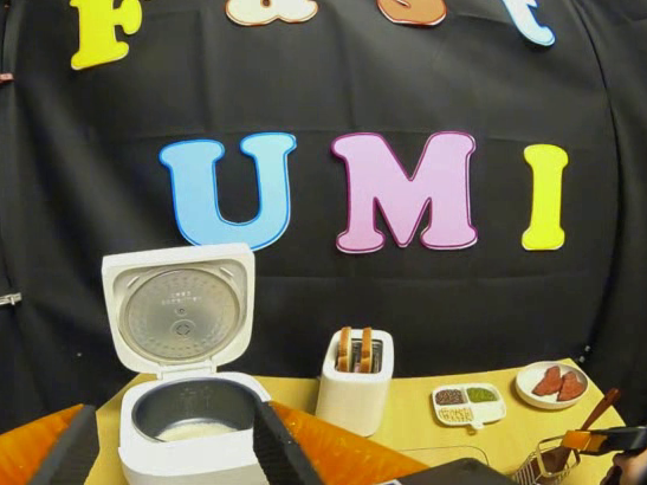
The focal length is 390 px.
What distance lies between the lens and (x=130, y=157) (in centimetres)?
82.5

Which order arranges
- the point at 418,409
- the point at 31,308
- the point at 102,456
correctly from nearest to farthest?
the point at 102,456 → the point at 418,409 → the point at 31,308

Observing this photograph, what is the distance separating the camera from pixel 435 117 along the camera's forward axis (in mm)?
872

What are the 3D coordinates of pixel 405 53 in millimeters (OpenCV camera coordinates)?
(252, -513, 842)

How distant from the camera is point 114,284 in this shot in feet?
1.606

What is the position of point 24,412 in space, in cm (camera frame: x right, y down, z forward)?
(-85.1, 63.0, 78.6)

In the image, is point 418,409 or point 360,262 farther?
point 360,262

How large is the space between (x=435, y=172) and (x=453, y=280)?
29.8 cm

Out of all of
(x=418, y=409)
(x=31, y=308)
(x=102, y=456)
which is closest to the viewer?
(x=102, y=456)

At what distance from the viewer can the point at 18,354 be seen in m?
0.801

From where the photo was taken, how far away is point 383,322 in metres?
0.932

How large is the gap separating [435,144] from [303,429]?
87.2 centimetres

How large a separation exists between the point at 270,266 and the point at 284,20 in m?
0.708

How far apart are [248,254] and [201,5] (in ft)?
2.553

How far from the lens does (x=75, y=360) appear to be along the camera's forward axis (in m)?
0.897

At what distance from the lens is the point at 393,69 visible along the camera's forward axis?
84.3cm

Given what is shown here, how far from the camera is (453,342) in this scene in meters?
0.961

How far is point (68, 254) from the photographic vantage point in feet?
2.789

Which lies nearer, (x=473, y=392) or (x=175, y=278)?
(x=175, y=278)

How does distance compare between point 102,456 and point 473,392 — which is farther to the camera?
point 473,392

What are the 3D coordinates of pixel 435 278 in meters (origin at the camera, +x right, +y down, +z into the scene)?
(0.289, 0.098, 0.926)

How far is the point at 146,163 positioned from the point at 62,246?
1.188 ft

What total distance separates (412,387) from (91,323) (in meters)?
0.870
